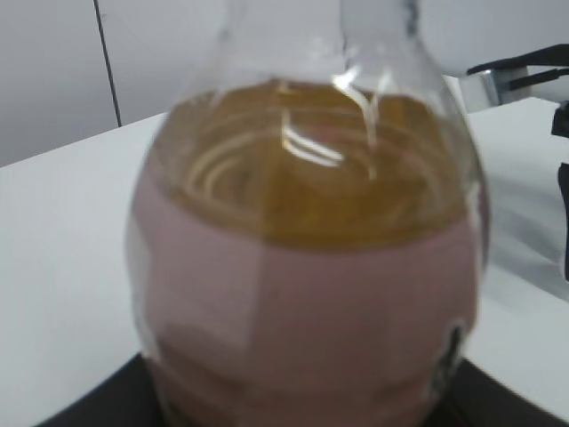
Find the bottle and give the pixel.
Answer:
[311,267]

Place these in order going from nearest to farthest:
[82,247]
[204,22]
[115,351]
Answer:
[115,351], [82,247], [204,22]

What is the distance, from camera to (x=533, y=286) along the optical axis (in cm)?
27.3

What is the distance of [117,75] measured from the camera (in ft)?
1.595

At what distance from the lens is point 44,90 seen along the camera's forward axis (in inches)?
17.04

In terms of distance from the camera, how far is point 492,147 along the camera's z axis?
434 mm

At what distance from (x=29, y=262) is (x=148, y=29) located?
0.322 meters

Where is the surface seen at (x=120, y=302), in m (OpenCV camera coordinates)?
(-0.091, 0.057, 0.244)

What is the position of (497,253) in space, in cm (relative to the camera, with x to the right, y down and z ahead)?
(14.4, 3.7, 29.7)

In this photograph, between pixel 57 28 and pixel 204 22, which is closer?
pixel 57 28

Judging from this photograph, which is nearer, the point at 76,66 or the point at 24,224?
the point at 24,224

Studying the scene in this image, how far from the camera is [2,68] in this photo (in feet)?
1.310

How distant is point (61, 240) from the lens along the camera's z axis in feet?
0.933

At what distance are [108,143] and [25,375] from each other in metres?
0.244

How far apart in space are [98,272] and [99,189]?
0.097m

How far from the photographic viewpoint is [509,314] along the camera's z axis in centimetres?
25.3

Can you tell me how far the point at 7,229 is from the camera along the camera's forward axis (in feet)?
0.961

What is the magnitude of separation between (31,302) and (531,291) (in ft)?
0.951
